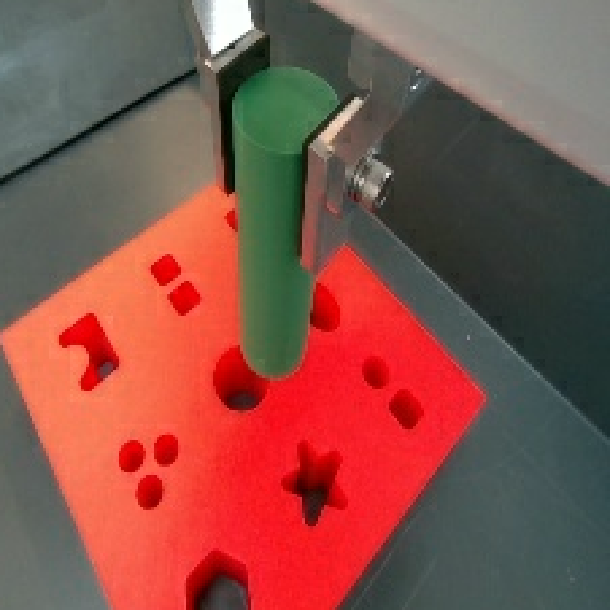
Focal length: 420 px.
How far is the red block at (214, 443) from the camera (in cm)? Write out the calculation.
Physical size ≈ 23.0 cm
Edge pixels: (82, 537), (406, 308)
Size in the image = √((406 − 82)² + (537 − 308)²) = 397 px
Depth = focal length × physical size ÷ size in the image = 420 × 23.0 ÷ 397 = 24.3 cm
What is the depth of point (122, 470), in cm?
24.0
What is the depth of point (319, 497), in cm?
27.4
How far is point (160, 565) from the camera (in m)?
0.22
